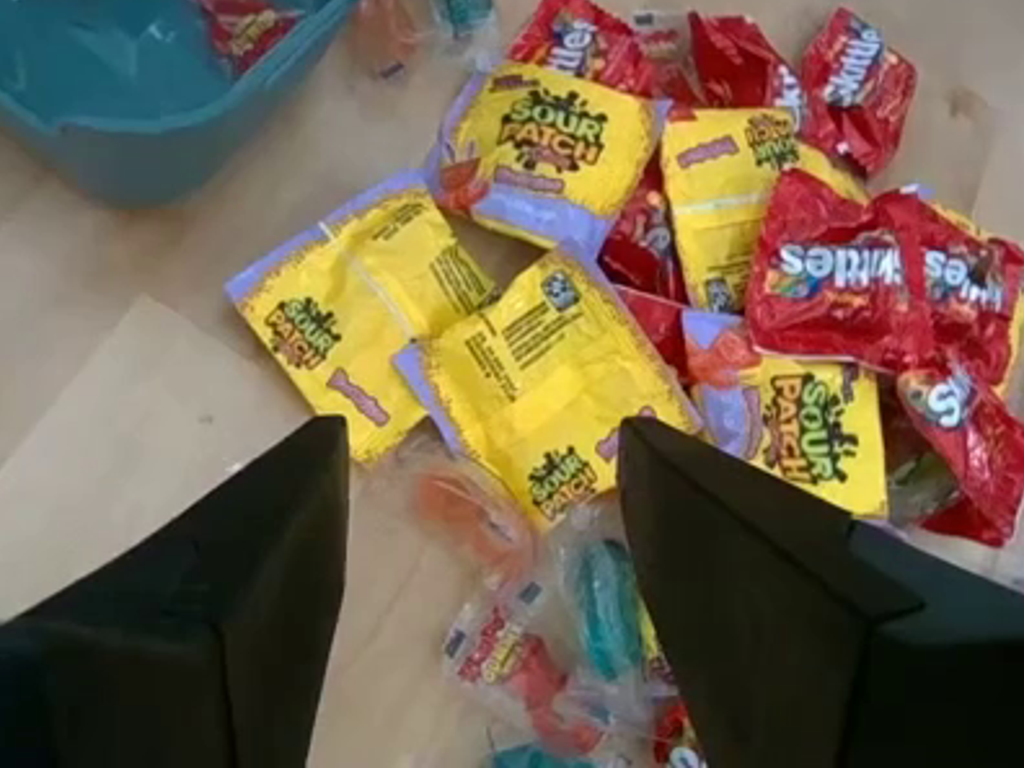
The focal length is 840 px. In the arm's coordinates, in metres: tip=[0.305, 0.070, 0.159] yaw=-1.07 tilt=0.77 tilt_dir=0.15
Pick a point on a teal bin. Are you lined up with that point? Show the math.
Teal bin: pixel (84, 60)
Spot straight below the gripper: (279, 557)
Gap right in the image ≈ -0.076 m
Gap up in the image ≈ 0.159 m
Image right, in the arm's axes = (cos(yaw), sin(yaw)) = (cos(-1.07), sin(-1.07)) = (0.480, -0.877)
Image up, in the arm's axes = (-sin(yaw), cos(yaw)) = (0.877, 0.480)
Move = gap right × image right + gap up × image up = -0.076 × (0.480, -0.877) + 0.159 × (0.877, 0.480) = (0.103, 0.143) m
Target = tip + move = (0.305, 0.070) + (0.103, 0.143) = (0.408, 0.213) m
Distance to move = √(0.103² + 0.143²) = 0.176 m
Lined up (within 0.02 m)? 0.176 ≥ 0.02, so no
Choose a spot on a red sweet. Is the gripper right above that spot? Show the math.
Red sweet: pixel (642, 254)
Spot straight below the gripper: (279, 557)
Gap right in the image ≈ 0.120 m
Gap up in the image ≈ 0.105 m
Image right, in the arm's axes = (cos(yaw), sin(yaw)) = (cos(-1.07), sin(-1.07)) = (0.480, -0.877)
Image up, in the arm's axes = (-sin(yaw), cos(yaw)) = (0.877, 0.480)
Move = gap right × image right + gap up × image up = 0.120 × (0.480, -0.877) + 0.105 × (0.877, 0.480) = (0.150, -0.055) m
Target = tip + move = (0.305, 0.070) + (0.150, -0.055) = (0.455, 0.015) m
Distance to move = √(0.150² + (-0.055)²) = 0.160 m
Lined up (within 0.02 m)? 0.160 ≥ 0.02, so no
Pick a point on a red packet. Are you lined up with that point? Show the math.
Red packet: pixel (859, 78)
Spot straight below the gripper: (279, 557)
Gap right in the image ≈ 0.245 m
Gap up in the image ≈ 0.209 m
Image right, in the arm's axes = (cos(yaw), sin(yaw)) = (cos(-1.07), sin(-1.07)) = (0.480, -0.877)
Image up, in the arm's axes = (-sin(yaw), cos(yaw)) = (0.877, 0.480)
Move = gap right × image right + gap up × image up = 0.245 × (0.480, -0.877) + 0.209 × (0.877, 0.480) = (0.301, -0.115) m
Target = tip + move = (0.305, 0.070) + (0.301, -0.115) = (0.606, -0.045) m
Distance to move = √(0.301² + (-0.115)²) = 0.322 m
Lined up (within 0.02 m)? 0.322 ≥ 0.02, so no
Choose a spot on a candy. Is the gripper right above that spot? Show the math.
Candy: pixel (371, 280)
Spot straight below the gripper: (279, 557)
Gap right in the image ≈ 0.023 m
Gap up in the image ≈ 0.088 m
Image right, in the arm's axes = (cos(yaw), sin(yaw)) = (cos(-1.07), sin(-1.07)) = (0.480, -0.877)
Image up, in the arm's axes = (-sin(yaw), cos(yaw)) = (0.877, 0.480)
Move = gap right × image right + gap up × image up = 0.023 × (0.480, -0.877) + 0.088 × (0.877, 0.480) = (0.088, 0.022) m
Target = tip + move = (0.305, 0.070) + (0.088, 0.022) = (0.393, 0.092) m
Distance to move = √(0.088² + 0.022²) = 0.091 m
Lined up (within 0.02 m)? 0.091 ≥ 0.02, so no
